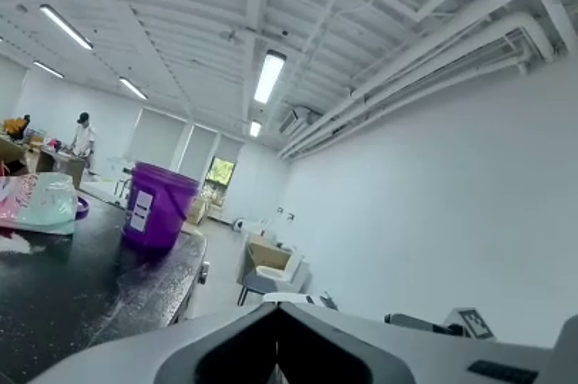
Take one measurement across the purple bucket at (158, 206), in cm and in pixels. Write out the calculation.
Actual size: about 12.6 cm
Edges: (128, 201), (183, 222)
Size in pixels = sqrt((183 - 128)^2 + (222 - 201)^2) = 59 px
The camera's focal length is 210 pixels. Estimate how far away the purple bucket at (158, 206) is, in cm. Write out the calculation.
Depth = focal length * actual size / size in pixels = 210 * 12.6 / 59 = 44.8 cm
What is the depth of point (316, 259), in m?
2.625
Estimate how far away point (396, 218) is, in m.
1.586
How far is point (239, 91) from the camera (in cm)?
354.5
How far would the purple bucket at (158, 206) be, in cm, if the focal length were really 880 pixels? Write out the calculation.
Depth = focal length * actual size / size in pixels = 880 * 12.6 / 59 = 187.9 cm
